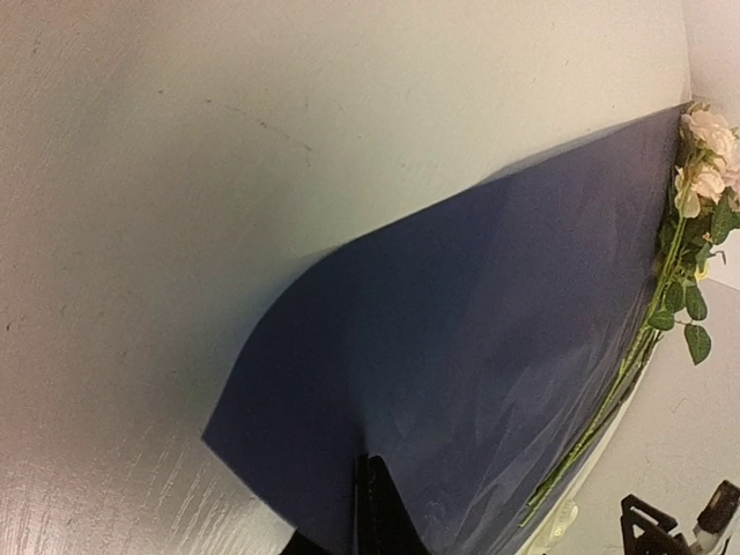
The point at (x=583, y=444) is at a depth of 324 mm.
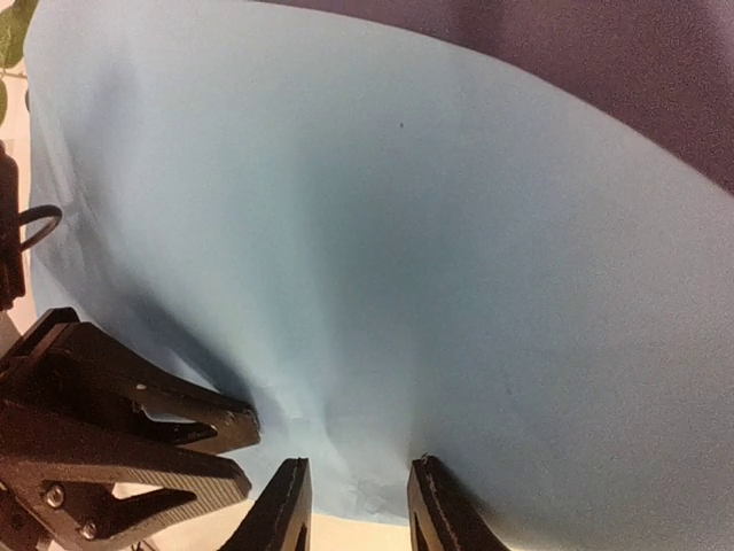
The point at (x=171, y=287) is at a depth of 146 mm.
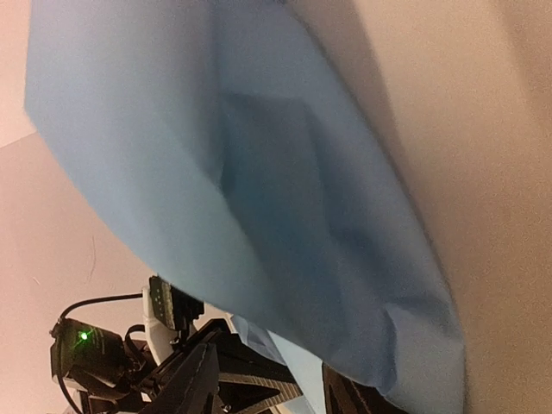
The point at (x=73, y=382) is at a depth of 199 mm.
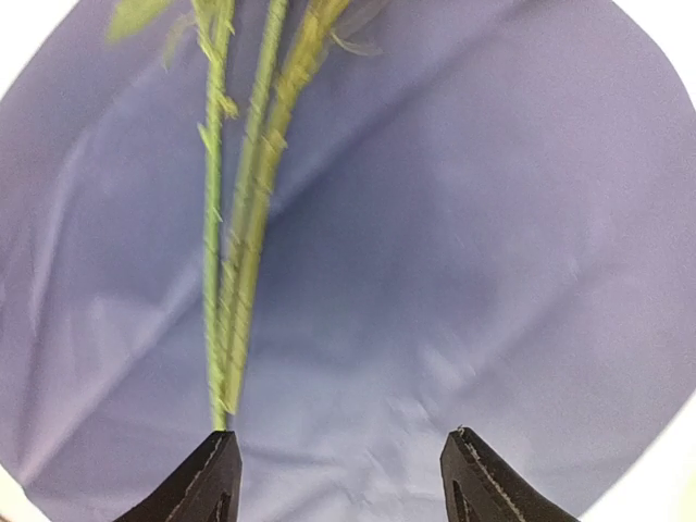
The point at (x=221, y=494) is at a depth of 84 mm.
